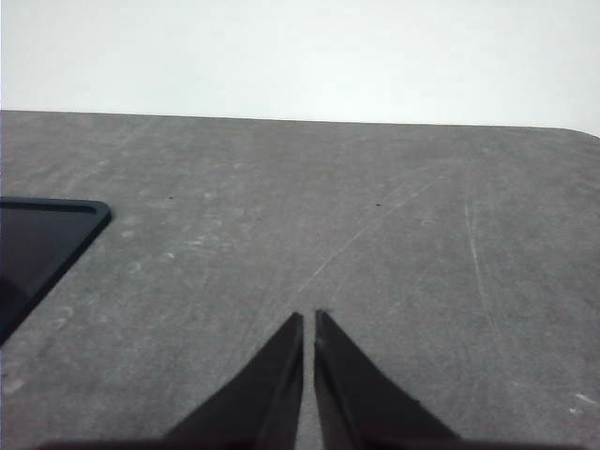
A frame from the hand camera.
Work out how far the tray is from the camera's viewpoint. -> 37.9 centimetres
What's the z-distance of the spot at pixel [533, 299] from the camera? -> 33.4 centimetres
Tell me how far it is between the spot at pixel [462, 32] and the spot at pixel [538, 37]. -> 11.3 centimetres
